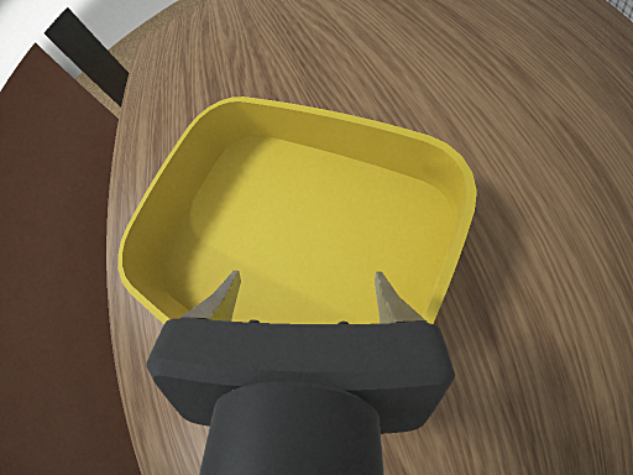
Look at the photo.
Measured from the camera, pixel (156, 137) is 43.0 centimeters away.
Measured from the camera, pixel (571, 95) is 26.8 centimeters away.
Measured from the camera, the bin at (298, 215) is 30.6 centimeters away.
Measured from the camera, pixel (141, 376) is 29.5 centimeters away.
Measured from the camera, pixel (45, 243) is 45.6 centimeters away.
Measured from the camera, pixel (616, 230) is 20.9 centimeters away.
